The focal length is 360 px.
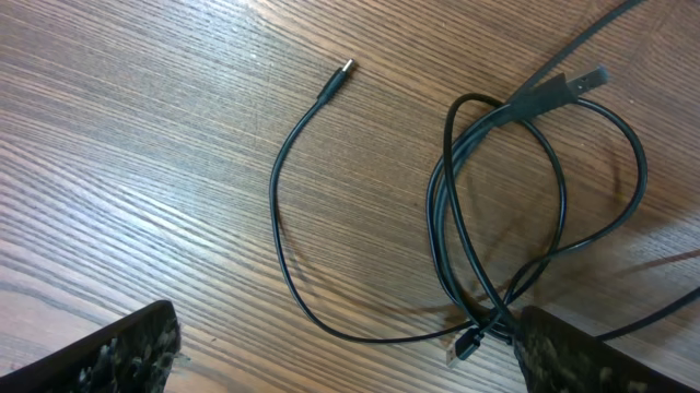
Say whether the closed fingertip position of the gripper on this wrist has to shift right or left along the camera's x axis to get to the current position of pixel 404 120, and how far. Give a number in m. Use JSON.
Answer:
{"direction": "right", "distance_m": 0.031}

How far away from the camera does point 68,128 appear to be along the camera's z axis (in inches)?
8.33

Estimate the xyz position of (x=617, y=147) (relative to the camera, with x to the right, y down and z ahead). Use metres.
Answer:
(0.155, -0.029, 0.205)

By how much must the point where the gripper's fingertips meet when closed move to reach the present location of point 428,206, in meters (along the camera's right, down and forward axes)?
(0.048, -0.028, 0.122)

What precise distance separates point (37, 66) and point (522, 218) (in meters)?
0.300

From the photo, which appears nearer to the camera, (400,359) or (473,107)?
(473,107)

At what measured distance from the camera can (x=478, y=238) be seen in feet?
0.737

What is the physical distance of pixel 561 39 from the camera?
0.620 ft

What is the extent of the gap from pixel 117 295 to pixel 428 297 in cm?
21.6

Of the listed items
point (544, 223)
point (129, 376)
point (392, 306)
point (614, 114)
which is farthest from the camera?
point (392, 306)

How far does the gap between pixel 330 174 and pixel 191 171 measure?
8.6 cm

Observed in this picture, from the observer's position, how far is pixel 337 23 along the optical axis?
19.0cm

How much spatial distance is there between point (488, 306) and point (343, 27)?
0.648 ft

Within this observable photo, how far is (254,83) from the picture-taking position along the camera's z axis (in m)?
0.201

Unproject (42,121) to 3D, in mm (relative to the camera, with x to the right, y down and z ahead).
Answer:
(-186, -46, 211)

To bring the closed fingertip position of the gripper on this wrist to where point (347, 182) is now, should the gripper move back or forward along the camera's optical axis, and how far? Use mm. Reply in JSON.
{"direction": "forward", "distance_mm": 121}

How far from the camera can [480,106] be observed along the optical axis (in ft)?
0.658

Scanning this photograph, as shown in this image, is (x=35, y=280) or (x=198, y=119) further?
(x=35, y=280)

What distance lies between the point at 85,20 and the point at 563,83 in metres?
0.258

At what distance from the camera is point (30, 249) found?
0.779 ft

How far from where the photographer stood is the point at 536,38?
0.621ft

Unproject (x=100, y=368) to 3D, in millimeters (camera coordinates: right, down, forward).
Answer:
(-47, 32, 66)

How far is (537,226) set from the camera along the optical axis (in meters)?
0.221

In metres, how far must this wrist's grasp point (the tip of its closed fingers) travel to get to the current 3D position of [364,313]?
0.156

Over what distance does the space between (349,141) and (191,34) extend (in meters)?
0.105

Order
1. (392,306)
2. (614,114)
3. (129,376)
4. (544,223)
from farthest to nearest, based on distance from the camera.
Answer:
(392,306) → (544,223) → (614,114) → (129,376)
